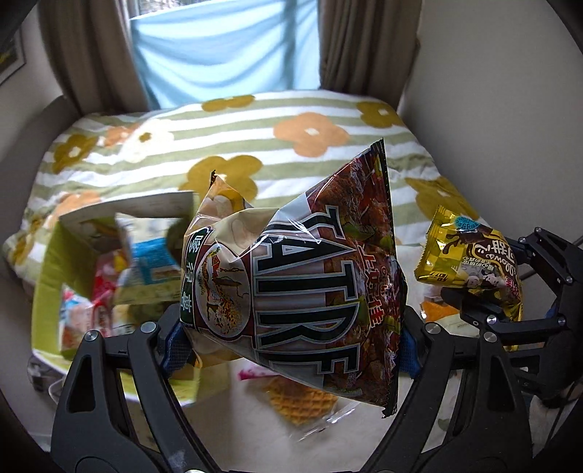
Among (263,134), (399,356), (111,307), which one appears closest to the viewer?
(399,356)

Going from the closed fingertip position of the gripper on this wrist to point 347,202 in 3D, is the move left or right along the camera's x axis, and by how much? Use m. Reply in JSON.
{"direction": "right", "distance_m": 0.022}

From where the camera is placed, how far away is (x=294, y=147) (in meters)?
0.817

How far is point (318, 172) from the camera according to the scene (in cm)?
74.9

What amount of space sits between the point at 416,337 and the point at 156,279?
0.860 feet

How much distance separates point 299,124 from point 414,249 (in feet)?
2.415

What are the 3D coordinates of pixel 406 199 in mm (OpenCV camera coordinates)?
(369, -82, 643)

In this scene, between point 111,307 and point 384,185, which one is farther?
point 111,307

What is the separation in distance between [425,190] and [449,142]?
0.399m

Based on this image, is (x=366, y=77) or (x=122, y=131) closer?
(x=122, y=131)

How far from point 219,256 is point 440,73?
1219 millimetres

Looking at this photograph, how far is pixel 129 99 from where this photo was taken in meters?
0.884

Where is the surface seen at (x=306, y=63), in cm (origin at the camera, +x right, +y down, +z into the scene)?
(8.9, -92.3, 103.7)

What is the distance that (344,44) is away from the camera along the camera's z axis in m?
0.863

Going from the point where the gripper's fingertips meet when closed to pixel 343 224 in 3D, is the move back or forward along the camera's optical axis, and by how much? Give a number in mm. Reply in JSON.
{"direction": "back", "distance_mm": 49}

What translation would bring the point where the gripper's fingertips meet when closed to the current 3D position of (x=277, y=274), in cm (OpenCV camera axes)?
(-0.4, -1.9, -6.0)

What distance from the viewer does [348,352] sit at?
6.7cm

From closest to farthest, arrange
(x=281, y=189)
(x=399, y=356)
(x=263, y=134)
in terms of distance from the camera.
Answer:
(x=399, y=356) < (x=281, y=189) < (x=263, y=134)

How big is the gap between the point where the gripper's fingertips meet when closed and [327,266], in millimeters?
63

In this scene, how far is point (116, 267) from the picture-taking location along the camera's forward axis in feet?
0.868

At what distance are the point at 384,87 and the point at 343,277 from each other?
1.408 metres

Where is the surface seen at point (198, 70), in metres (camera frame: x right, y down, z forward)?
(-0.524, -0.873, 0.959)

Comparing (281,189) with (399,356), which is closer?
(399,356)

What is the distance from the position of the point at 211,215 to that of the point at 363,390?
0.326 feet

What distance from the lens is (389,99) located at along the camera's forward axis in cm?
112.1

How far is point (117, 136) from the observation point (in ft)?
2.867

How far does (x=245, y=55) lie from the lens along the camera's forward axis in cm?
95.0
